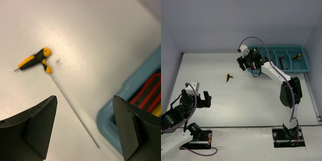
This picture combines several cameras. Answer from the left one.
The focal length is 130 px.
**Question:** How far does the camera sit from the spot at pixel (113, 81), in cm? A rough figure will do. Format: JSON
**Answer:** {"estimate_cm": 32}

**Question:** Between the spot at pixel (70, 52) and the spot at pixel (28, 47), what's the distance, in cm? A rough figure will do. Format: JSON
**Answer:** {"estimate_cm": 10}

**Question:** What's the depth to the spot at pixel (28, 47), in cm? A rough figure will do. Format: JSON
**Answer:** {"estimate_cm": 31}

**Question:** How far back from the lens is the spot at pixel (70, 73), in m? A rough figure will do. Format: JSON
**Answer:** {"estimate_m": 0.32}

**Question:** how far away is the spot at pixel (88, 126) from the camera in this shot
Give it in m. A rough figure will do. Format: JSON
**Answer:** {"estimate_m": 0.31}

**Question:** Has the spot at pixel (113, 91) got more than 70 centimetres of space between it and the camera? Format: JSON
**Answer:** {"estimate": false}

